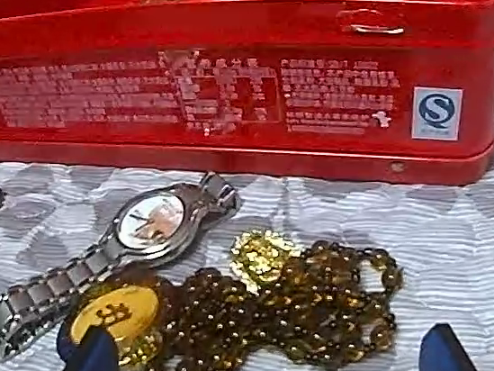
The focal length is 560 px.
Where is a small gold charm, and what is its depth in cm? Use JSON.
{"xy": [260, 252], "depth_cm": 16.4}
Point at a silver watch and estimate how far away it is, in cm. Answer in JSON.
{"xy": [160, 223], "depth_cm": 17.4}
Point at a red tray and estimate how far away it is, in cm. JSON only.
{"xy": [315, 16], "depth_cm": 14.8}
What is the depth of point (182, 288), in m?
0.16
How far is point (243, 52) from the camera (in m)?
0.16
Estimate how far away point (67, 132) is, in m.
0.20
